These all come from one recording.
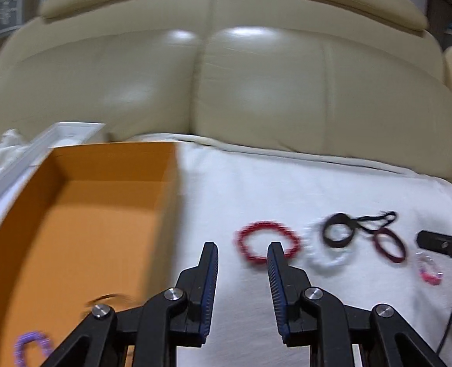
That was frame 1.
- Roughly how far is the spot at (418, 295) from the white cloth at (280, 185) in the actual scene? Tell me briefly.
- It's about 23.3 cm.
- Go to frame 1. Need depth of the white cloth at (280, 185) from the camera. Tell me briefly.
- Estimated at 32.6 cm.
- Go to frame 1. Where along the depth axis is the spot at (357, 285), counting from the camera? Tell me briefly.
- The spot at (357, 285) sits about 19.6 cm away.
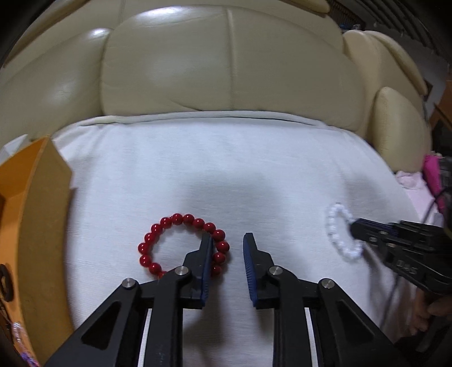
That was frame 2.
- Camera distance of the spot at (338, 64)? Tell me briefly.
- Depth: 27.4 cm.
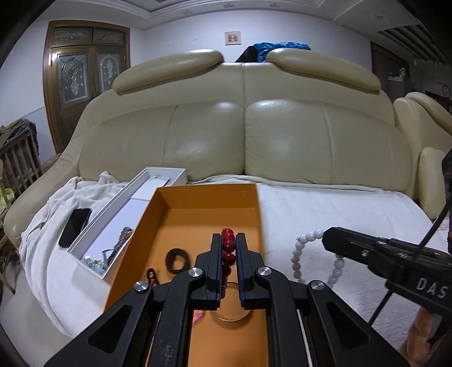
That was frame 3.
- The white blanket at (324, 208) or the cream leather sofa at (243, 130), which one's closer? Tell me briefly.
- Closer: the white blanket
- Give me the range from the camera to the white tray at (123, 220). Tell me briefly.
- The white tray at (123, 220) sits about 35.3 cm away.
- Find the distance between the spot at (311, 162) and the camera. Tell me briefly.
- I'd say 42.8 cm.
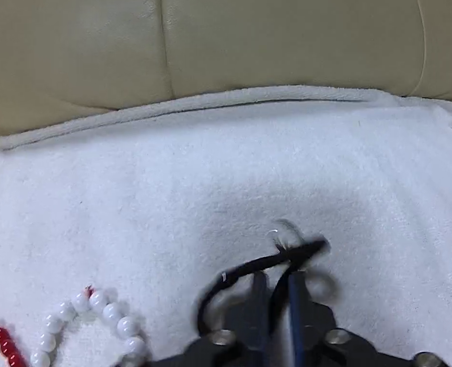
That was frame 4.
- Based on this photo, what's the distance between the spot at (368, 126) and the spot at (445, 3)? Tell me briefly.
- Around 25.6 cm, point to point.
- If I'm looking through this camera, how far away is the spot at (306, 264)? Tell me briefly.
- The camera is 12.7 cm from the spot at (306, 264).
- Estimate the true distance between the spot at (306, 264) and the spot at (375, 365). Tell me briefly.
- Roughly 7.0 cm in a straight line.
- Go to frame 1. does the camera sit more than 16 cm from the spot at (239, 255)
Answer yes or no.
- Yes
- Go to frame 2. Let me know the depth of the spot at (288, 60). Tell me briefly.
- I'd estimate 23.8 cm.
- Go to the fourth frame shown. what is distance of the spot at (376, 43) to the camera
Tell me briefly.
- Close to 24.4 cm.
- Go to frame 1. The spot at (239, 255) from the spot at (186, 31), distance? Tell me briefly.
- 51.1 cm
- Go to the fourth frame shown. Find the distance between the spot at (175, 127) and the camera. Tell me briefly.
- The spot at (175, 127) sits about 22.0 cm away.
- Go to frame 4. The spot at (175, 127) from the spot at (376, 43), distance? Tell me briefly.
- I get 21.1 cm.
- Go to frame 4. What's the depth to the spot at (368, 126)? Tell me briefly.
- The spot at (368, 126) sits about 22.1 cm away.
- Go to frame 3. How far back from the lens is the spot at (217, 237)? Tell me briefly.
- Around 11.8 cm.
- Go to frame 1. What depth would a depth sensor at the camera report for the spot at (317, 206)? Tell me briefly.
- Depth: 29.1 cm.
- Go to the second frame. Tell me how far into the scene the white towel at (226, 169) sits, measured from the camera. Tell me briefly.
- I'd estimate 18.3 cm.
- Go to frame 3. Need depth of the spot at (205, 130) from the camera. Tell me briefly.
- 49.9 cm or so.
